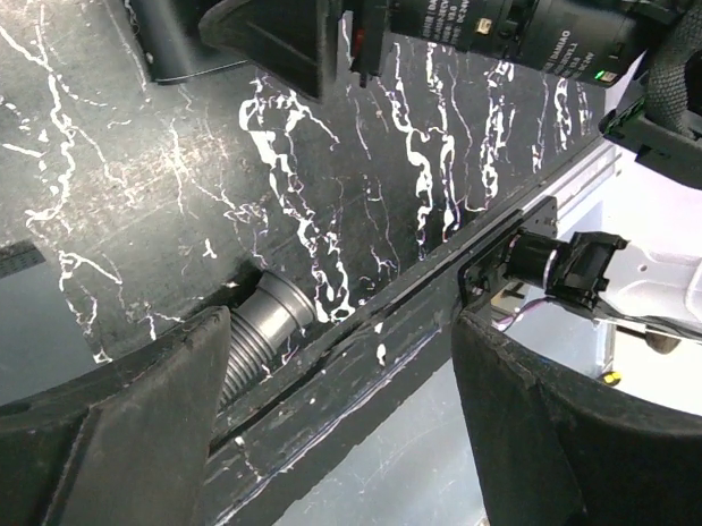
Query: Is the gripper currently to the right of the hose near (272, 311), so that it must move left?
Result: Yes.
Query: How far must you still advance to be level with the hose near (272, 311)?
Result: The hose near (272, 311) is 11.3 centimetres ahead.
